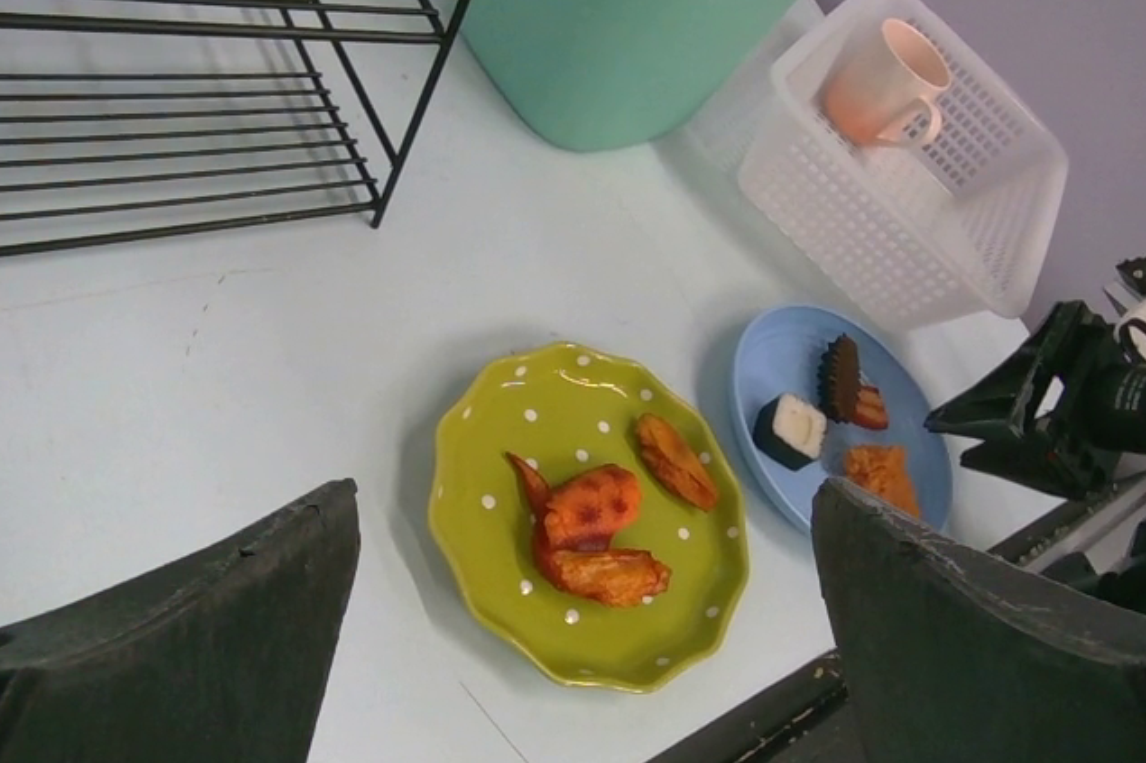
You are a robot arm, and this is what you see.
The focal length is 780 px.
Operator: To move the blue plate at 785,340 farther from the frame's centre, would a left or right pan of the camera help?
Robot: left
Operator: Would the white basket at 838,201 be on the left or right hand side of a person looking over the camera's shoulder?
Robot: right
